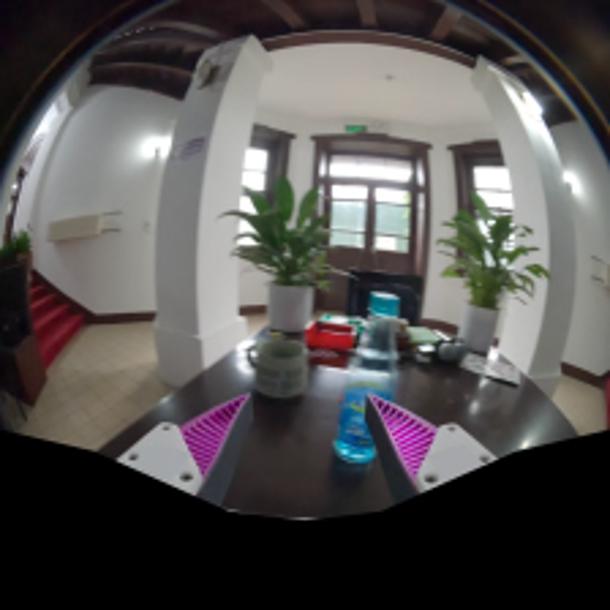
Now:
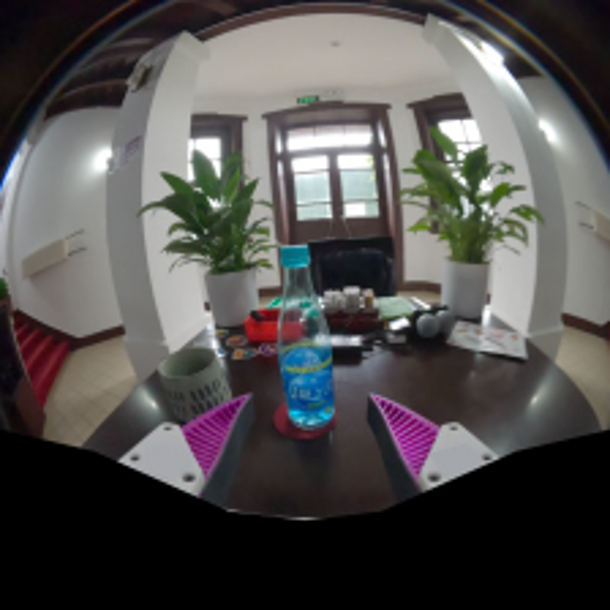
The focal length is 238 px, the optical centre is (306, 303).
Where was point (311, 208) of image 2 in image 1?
[344, 235]
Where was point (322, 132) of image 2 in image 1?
[365, 162]
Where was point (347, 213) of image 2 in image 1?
[377, 246]
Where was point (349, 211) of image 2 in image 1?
[380, 243]
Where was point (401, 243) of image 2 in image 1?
[425, 282]
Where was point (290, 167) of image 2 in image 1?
[330, 192]
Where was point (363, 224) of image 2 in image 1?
[391, 258]
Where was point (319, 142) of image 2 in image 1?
[361, 172]
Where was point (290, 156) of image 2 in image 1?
[331, 181]
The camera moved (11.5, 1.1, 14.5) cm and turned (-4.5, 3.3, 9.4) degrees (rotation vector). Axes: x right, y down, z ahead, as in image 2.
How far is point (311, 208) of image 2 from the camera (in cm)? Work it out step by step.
Match in image 1: (344, 235)
Lens distortion: small
Without the rotation = (344, 235) rotated by (4.5, -3.3, -9.4) degrees = (318, 211)
Disparity in x = 318 − 311 = 7 px, too small to triangulate
Estimated depth ≈ 344.9 cm
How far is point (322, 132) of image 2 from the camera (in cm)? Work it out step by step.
Match in image 1: (365, 162)
Lens distortion: too large to triangulate
Estimated depth ≈ 299.0 cm
